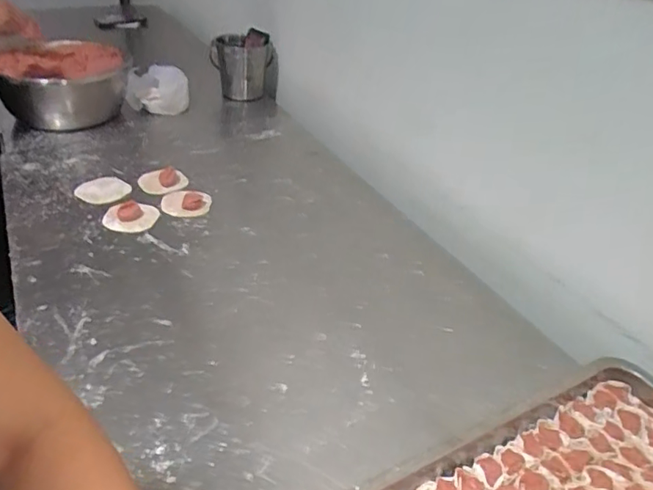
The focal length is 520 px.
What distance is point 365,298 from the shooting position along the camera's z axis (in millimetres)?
737

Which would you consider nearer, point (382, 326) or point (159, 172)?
point (382, 326)

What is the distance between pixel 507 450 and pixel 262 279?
0.396m

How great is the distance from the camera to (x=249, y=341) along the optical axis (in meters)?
0.660

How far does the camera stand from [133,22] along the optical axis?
200.9cm

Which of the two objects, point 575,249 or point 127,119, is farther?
point 127,119

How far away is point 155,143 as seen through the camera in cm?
106.4

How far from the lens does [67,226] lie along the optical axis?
0.834 metres

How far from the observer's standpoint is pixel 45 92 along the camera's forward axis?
42.87 inches

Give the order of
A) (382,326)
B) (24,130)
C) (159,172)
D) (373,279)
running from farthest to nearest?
(24,130), (159,172), (373,279), (382,326)

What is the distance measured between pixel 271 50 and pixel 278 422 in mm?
1173

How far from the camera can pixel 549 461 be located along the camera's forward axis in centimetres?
50.5

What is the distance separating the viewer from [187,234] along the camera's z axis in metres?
0.843

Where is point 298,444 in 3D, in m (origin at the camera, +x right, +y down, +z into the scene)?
(-0.028, 0.206, 0.540)

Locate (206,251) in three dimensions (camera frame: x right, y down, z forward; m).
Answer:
(-0.188, 0.011, 0.818)

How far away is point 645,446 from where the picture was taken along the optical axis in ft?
1.715

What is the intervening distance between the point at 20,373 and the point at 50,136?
0.952 m

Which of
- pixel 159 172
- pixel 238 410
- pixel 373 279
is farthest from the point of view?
pixel 159 172

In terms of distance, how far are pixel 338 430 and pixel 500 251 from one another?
405 mm

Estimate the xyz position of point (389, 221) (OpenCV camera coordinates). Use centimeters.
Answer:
(11.3, -4.2, 94.1)

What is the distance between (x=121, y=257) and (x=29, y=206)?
0.764 feet

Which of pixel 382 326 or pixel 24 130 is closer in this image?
pixel 382 326

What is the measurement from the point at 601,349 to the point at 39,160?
0.993 m
